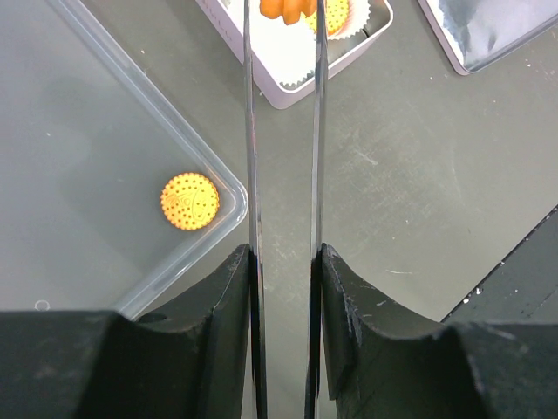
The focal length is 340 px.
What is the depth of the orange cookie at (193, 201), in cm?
28.1
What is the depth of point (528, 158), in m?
0.353
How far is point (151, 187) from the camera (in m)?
0.293
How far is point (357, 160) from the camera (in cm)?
32.3
